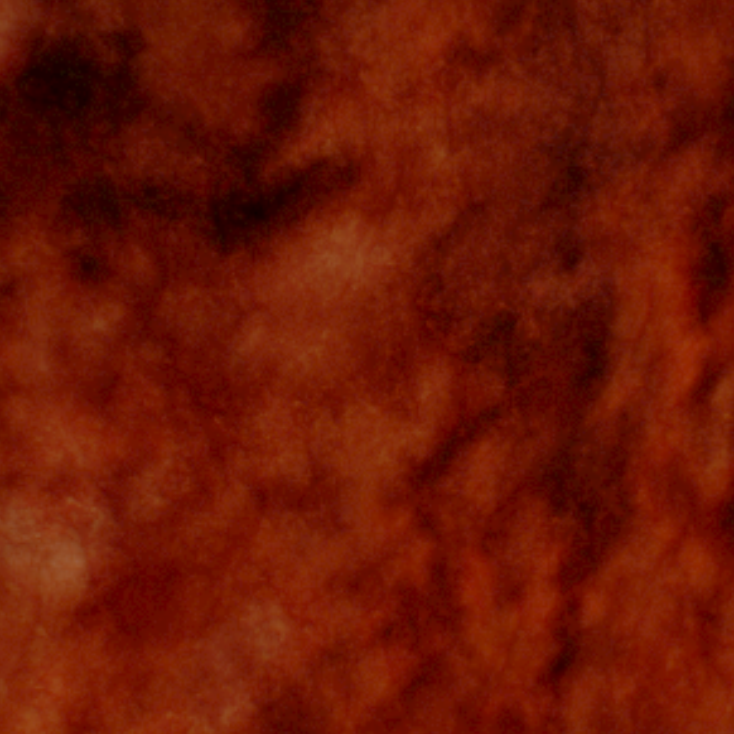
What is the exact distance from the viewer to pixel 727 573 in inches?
74.2

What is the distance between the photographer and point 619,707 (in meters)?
1.81

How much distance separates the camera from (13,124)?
1470mm

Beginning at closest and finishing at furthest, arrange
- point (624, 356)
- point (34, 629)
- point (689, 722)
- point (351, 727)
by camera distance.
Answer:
point (34, 629) < point (351, 727) < point (624, 356) < point (689, 722)

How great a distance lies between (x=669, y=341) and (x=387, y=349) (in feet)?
2.16

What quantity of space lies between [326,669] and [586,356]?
83cm

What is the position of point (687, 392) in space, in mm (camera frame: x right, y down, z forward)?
(712, 59, 1804)

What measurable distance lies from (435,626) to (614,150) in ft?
3.44

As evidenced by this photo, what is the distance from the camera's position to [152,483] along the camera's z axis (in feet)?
4.81

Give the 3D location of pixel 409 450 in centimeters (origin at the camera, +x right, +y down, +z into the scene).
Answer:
(8, 17, 159)

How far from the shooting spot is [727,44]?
5.80 feet

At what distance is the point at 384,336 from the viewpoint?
156 cm

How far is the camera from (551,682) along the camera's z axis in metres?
1.74

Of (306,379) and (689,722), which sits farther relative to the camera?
(689,722)

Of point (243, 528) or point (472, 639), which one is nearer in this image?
point (243, 528)

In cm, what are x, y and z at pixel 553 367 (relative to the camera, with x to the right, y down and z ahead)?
(39, 0, 169)

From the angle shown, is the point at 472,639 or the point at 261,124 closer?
the point at 261,124

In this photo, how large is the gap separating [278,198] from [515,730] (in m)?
1.22

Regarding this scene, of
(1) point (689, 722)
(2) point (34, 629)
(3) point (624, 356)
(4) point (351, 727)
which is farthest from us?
(1) point (689, 722)

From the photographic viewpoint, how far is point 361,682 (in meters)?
1.58

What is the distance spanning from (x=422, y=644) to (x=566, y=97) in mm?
1142

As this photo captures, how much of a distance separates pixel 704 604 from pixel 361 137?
51.6 inches

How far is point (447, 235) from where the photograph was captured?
1.59 m
